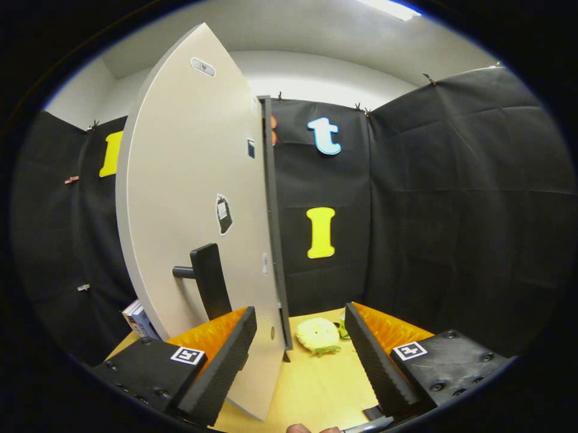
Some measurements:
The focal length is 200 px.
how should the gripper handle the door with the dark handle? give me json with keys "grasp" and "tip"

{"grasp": "close the jaws around the dark handle", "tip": "move slowly and let the door swing on its hinge instead of forcing it"}

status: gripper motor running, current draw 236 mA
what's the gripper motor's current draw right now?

the gripper motor is drawing 236 mA.

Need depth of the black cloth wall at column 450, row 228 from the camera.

0.625 meters.

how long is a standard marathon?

about 42.2 kilometres

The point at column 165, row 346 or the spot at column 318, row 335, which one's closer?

The point at column 165, row 346.

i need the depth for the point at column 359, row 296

1.070 meters.

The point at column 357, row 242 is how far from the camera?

1.046 meters.

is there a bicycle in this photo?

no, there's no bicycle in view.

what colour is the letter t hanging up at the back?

it's light blue with a white edge.

